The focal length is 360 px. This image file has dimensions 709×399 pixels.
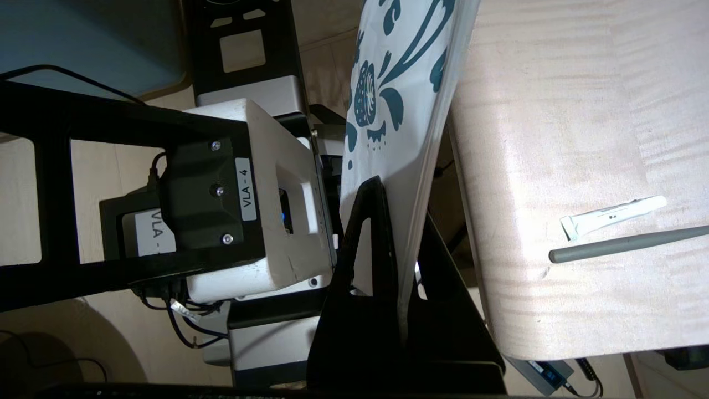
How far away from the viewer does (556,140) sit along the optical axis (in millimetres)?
294

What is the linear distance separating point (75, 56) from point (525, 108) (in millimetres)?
1144

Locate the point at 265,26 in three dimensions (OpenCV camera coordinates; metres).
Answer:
(-0.123, -0.239, 0.496)

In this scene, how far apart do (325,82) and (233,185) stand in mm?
1001

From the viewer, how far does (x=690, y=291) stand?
27.0cm

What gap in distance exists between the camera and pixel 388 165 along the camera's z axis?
12.4 centimetres

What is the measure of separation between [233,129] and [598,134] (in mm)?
283

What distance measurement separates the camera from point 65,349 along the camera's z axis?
1.214 meters

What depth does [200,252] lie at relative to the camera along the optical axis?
198 millimetres

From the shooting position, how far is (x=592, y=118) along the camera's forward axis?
0.291m

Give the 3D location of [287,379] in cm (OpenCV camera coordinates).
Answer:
(-8.4, 22.4, 44.4)

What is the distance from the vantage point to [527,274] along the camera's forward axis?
0.954 ft

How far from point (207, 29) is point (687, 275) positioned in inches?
23.48

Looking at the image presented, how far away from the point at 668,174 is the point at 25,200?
1769 mm

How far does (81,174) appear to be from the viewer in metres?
1.274

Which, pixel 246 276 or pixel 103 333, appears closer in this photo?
pixel 246 276

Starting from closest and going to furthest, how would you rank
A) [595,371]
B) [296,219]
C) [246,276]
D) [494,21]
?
[246,276] → [494,21] → [296,219] → [595,371]

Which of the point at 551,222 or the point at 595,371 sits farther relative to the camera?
the point at 595,371

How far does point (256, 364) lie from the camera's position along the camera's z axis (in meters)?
0.452

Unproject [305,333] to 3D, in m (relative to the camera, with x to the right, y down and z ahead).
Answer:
(-0.061, 0.166, 0.444)

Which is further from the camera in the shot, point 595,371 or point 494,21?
point 595,371

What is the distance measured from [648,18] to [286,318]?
0.469 metres

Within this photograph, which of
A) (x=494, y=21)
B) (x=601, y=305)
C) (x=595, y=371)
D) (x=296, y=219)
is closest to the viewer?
(x=601, y=305)
